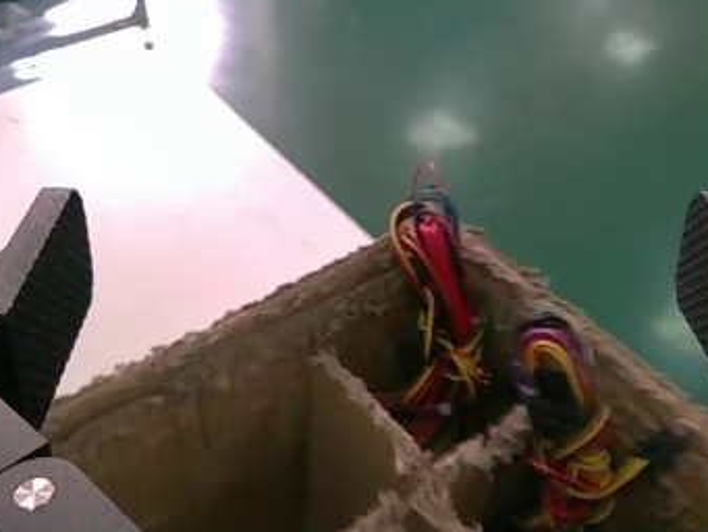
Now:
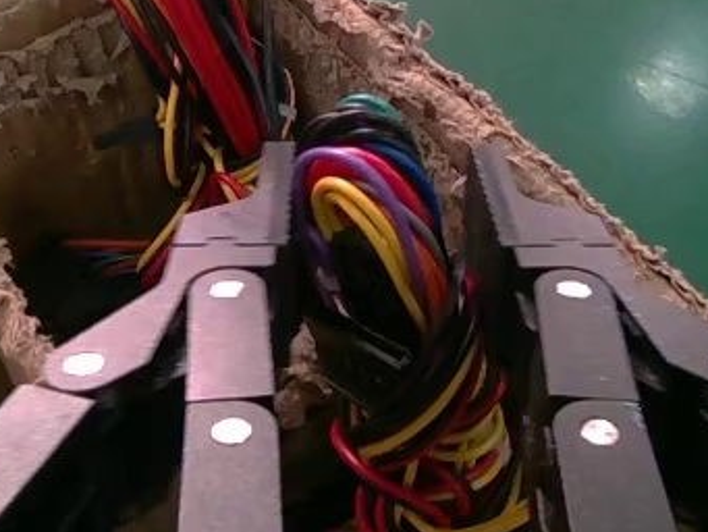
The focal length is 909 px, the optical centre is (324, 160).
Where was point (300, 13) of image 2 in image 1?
[483, 273]
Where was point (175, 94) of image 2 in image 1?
[432, 312]
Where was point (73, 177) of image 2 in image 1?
[362, 357]
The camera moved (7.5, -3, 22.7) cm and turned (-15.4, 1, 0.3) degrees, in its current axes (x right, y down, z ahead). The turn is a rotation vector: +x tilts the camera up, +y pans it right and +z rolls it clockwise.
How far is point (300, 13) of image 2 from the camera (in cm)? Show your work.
Match in image 1: (483, 273)
Lens distortion: small
Corrected for the turn = (483, 273) rotated by (15.4, -1, -0.3) degrees = (467, 26)
Shift in x = 467 - 300 = 167 px
Pixels from centre = 467 - 324 = 143 px
Depth = (focal length * move right - pixels from centre * move ahead) / shift = (909 * 7.5 - 143 * 22.7) / 167 = (6817.5 - 3246.1) / 167 = 3571.4 / 167 = 21.4 cm
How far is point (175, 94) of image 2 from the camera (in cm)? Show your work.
Match in image 1: (432, 312)
Lens distortion: small
Corrected for the turn = (432, 312) rotated by (15.4, -1, -0.3) degrees = (415, 65)
Shift in x = 415 - 175 = 240 px
Pixels from centre = 415 - 324 = 91 px
Depth = (focal length * move right - pixels from centre * move ahead) / shift = (909 * 7.5 - 91 * 22.7) / 240 = (6817.5 - 2065.7) / 240 = 4751.8 / 240 = 19.8 cm
